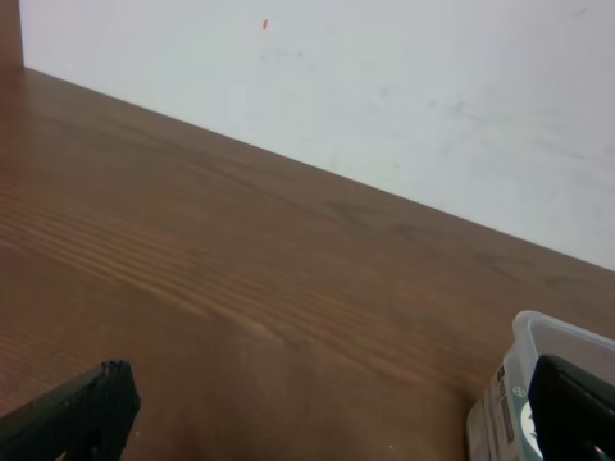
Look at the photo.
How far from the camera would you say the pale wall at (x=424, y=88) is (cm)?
54.5 centimetres
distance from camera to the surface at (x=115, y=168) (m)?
0.481 metres
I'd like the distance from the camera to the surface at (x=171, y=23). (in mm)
581 millimetres
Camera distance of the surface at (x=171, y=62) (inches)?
23.9 inches
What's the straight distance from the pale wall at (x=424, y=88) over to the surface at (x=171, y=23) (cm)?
36.0 centimetres
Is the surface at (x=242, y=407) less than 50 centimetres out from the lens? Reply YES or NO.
YES
